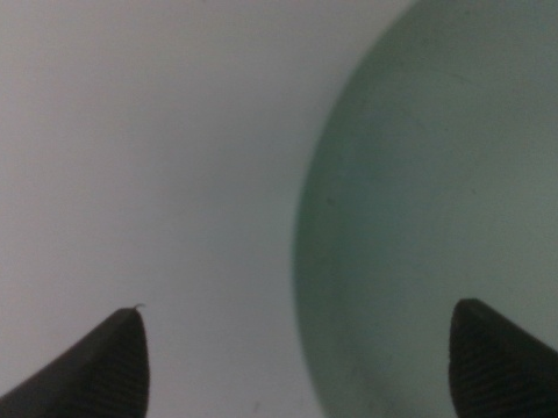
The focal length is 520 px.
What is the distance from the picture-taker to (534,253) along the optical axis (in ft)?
0.574

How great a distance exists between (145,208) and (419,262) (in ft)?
0.299

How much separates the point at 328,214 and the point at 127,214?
2.54 inches

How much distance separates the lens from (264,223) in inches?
6.76

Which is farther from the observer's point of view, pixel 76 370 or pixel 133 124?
pixel 133 124

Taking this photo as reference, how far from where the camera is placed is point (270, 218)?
0.172 metres

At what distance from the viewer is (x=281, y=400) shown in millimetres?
173

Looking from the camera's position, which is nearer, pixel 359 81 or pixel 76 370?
pixel 76 370

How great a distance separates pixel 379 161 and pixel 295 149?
0.091 ft

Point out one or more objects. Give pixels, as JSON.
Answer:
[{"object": "green bowl", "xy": [479, 174]}]

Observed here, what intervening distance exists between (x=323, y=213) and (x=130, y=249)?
0.207 ft

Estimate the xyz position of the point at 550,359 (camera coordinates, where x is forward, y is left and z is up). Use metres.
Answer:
(0.088, -0.045, -0.025)

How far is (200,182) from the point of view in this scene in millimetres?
170

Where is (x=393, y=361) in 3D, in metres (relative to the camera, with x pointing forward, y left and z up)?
(0.174, -0.038, -0.051)

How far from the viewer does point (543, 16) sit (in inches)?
6.87

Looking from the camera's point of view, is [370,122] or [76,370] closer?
[76,370]

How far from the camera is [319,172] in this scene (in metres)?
0.169

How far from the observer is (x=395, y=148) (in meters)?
0.172
